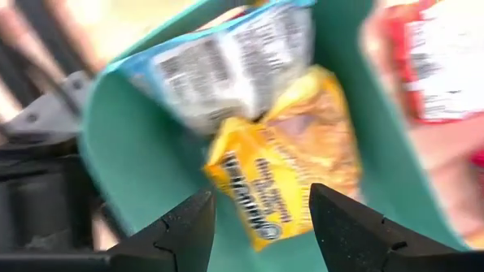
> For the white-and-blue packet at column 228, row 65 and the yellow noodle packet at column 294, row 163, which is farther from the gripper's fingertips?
The yellow noodle packet.
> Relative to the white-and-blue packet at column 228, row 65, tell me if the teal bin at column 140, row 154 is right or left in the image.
Left.
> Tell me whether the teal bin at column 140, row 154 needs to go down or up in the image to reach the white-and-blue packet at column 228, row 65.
Up.
